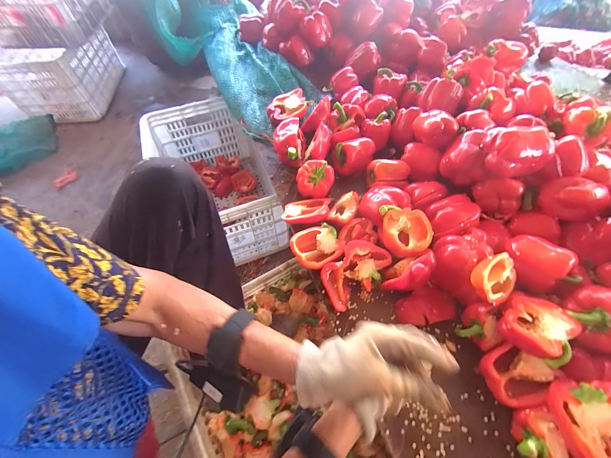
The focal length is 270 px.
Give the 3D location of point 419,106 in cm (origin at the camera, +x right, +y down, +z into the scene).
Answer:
(28.1, -30.0, 65.6)

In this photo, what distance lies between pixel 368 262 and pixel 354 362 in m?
0.256

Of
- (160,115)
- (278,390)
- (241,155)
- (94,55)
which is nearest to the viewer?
(278,390)

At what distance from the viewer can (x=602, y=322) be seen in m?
0.376

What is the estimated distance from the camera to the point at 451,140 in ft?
1.844

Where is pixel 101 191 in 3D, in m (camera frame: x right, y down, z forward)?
(-0.841, -0.155, 1.101)

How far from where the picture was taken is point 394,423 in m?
0.395

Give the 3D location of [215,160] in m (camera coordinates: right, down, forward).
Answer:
(-0.381, -0.290, 1.132)

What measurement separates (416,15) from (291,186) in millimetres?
860

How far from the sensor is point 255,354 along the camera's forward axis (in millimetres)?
276

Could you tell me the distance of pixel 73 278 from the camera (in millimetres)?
209

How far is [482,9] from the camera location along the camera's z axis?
906mm

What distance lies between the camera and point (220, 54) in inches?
33.63

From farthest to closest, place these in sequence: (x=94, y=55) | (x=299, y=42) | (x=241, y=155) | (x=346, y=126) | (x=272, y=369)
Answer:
1. (x=94, y=55)
2. (x=241, y=155)
3. (x=299, y=42)
4. (x=346, y=126)
5. (x=272, y=369)

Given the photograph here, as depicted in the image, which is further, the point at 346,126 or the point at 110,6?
the point at 110,6

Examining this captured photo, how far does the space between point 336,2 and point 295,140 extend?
1.956 feet

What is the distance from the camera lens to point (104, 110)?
4.362 feet

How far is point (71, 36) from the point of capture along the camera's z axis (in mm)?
1065

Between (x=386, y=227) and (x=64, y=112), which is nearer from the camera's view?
(x=386, y=227)

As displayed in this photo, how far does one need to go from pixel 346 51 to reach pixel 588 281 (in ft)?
2.718

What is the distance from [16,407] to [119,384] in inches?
2.70

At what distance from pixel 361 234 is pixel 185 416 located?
445 mm

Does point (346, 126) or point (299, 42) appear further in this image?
point (299, 42)
